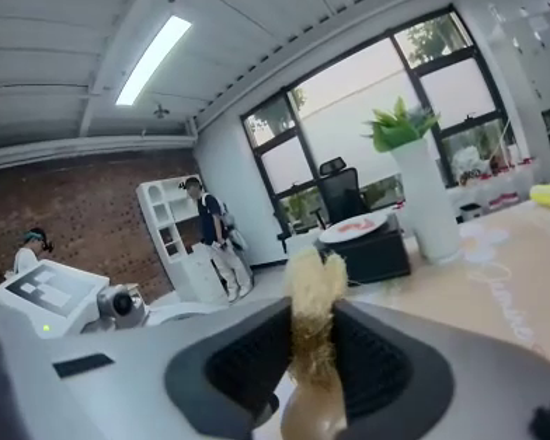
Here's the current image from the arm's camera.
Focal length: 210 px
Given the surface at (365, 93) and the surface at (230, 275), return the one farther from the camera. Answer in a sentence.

Ranking the surface at (365, 93) and the surface at (230, 275) by depth, the farther comes out as the surface at (230, 275).

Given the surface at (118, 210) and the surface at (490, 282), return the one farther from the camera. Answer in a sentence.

Ranking the surface at (118, 210) and the surface at (490, 282) by depth, the farther comes out as the surface at (118, 210).

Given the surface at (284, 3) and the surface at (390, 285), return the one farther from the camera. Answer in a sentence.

Ranking the surface at (284, 3) and the surface at (390, 285) by depth, the farther comes out as the surface at (284, 3).

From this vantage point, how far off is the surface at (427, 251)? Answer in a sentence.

Relative to the camera, the surface at (427, 251) sits at a depth of 0.36 m.

